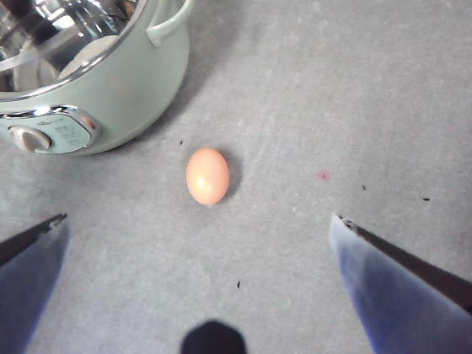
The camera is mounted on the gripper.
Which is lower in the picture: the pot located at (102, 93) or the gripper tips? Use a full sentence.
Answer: In the picture, the gripper tips appear lower than the pot located at (102, 93).
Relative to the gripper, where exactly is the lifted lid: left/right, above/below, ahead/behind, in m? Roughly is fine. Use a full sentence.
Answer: The move that takes the tool tip to the lifted lid, in its own frame, is 0.20 meters to the left, 0.07 meters up and 0.37 meters forward.
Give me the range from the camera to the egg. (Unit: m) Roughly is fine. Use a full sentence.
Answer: From the look of it, the egg is 0.37 meters from the camera.
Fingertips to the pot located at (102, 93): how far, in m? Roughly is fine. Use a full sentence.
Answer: The gap from the gripper tips to the pot is around 0.25 meters.
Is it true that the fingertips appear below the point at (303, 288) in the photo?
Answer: No.
